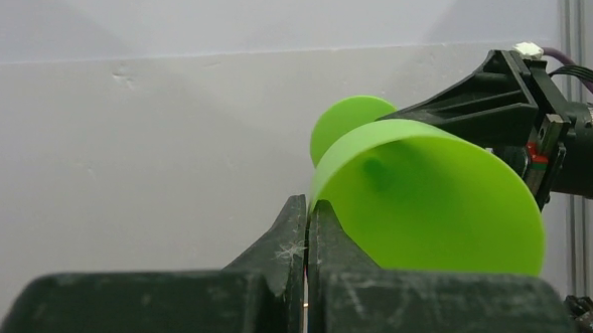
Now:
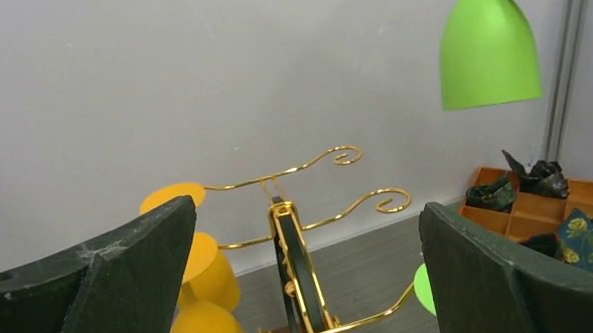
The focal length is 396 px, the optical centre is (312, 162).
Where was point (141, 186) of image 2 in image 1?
hidden
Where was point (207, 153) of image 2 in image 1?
hidden
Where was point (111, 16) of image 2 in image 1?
[135, 145]
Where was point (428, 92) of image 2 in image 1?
hidden
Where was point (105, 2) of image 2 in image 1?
[131, 133]
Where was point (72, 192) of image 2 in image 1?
hidden
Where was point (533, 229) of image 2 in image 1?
out of view
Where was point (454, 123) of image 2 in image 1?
hidden
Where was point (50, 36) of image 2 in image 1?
[74, 163]
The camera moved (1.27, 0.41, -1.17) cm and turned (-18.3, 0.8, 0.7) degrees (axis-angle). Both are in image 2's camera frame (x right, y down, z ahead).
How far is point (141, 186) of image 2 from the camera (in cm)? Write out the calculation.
Match in image 1: hidden, so can't triangulate
Depth: about 62.5 cm
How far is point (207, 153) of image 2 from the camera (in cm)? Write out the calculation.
Match in image 1: hidden, so can't triangulate
Depth: about 64.5 cm
